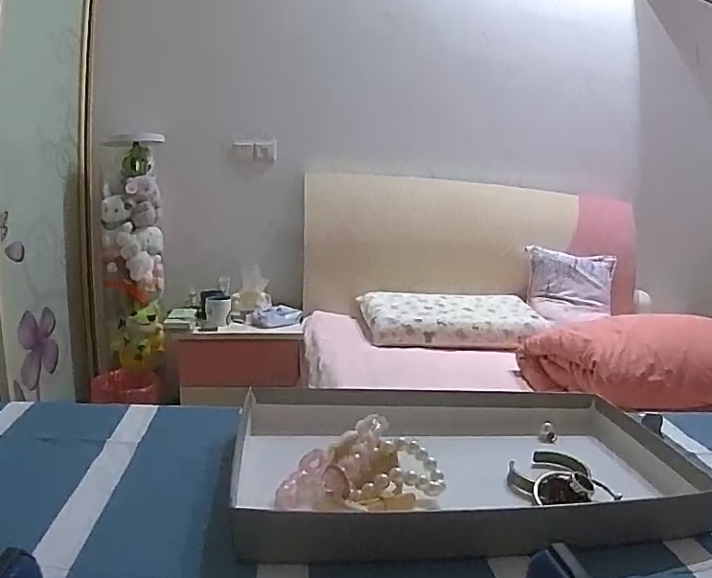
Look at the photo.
How far from the camera would you say the shallow grey cardboard tray seen at [471, 529] is, in centimetres? Round it. Don't use digits.
Thirty centimetres
please estimate depth for the spot at pixel [497, 292]
Give it in centimetres. Round it. Don't use digits.
Two hundred forty-two centimetres
Can you tell how far the spot at pixel [540, 77] is from the camera, in centimetres? Round it. Don't use digits.
Two hundred forty-three centimetres
